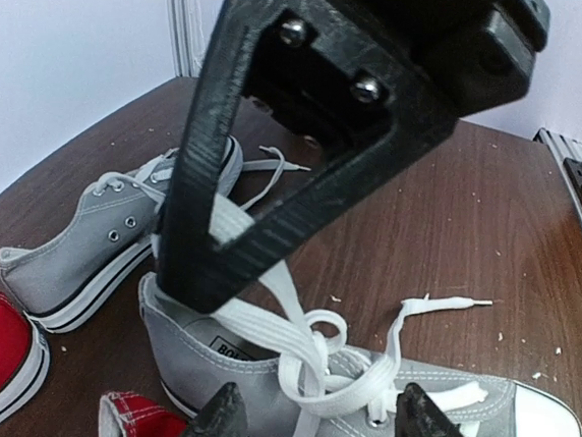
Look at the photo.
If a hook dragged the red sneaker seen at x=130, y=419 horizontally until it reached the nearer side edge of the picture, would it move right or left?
left

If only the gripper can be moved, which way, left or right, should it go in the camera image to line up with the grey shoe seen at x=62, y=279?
left

